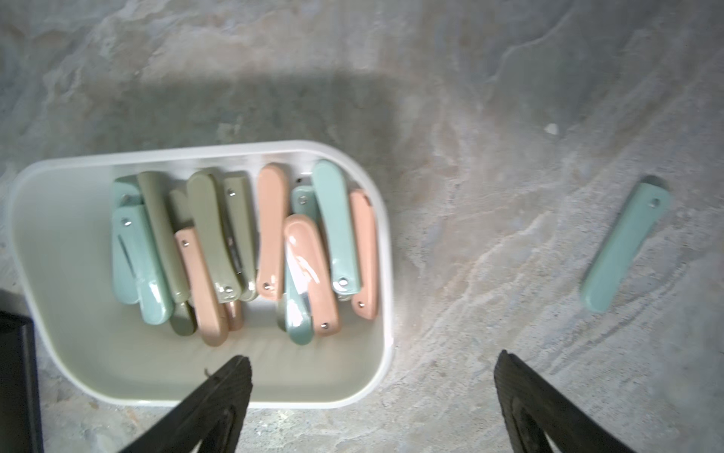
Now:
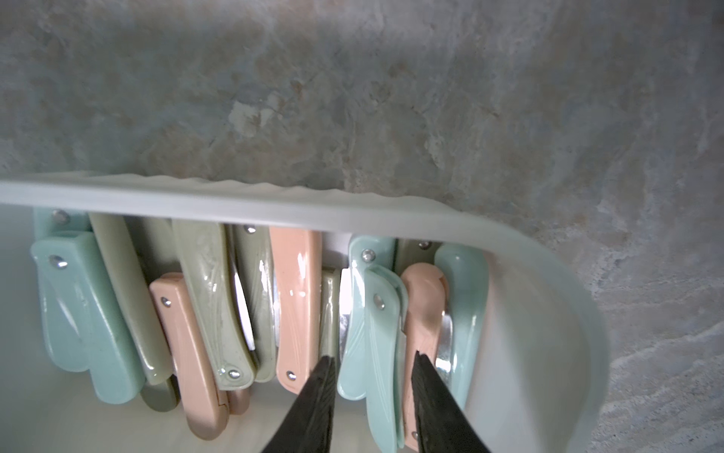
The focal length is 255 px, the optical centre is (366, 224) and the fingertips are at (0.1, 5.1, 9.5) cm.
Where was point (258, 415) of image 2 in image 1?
[250, 334]
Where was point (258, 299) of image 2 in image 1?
[240, 242]
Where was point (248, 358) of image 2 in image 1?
[237, 279]
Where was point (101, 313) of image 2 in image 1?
[147, 255]
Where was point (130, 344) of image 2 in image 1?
[164, 278]
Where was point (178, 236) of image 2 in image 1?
[191, 197]
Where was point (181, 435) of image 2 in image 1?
[197, 348]
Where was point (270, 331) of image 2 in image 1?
[251, 262]
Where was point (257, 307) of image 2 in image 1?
[240, 247]
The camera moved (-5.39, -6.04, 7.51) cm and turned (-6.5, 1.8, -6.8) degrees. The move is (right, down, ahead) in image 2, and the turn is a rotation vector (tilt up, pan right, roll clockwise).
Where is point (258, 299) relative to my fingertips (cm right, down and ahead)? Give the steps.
In image 1: (240, 242)
Lens distortion: small
Corrected for the turn = (240, 242) rotated by (6.5, -1.8, 6.8) degrees = (230, 197)
Disparity in y = 197 - 299 = -102 px
Pixels from centre = 197 - 224 = -27 px
Depth = (focal length * move down - pixels from centre * move ahead) / disparity = (255 * (-6.04) - (-27) * 7.51) / (-102) = (-1540.2 - (-202.77)) / (-102) = -1337.43 / (-102) = 13.1 cm
Right of the camera ≈ -5.6 cm
Down from the camera ≈ 3.6 cm
From the fingertips = (right, down, depth) - fingertips = (-5.6, 3.6, 13.1) - (0.1, 5.1, 9.5) = (-5.7, -1.5, 3.6) cm
Between the fingers? no
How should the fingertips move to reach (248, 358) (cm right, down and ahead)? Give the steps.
In image 1: (237, 279)
Lens distortion: small
Corrected for the turn = (237, 279) rotated by (6.5, -1.8, 6.8) degrees = (225, 234)
Disparity in y = 234 - 358 = -124 px
Pixels from centre = 234 - 224 = 10 px
Depth = (focal length * move down - pixels from centre * move ahead) / disparity = (255 * (-6.04) - 10 * 7.51) / (-124) = (-1540.2 - 75.1) / (-124) = -1615.3 / (-124) = 13.0 cm
Right of the camera ≈ -6.1 cm
Down from the camera ≈ 6.5 cm
From the fingertips = (right, down, depth) - fingertips = (-6.1, 6.5, 13.0) - (0.1, 5.1, 9.5) = (-6.2, 1.4, 3.5) cm
Between the fingers? no
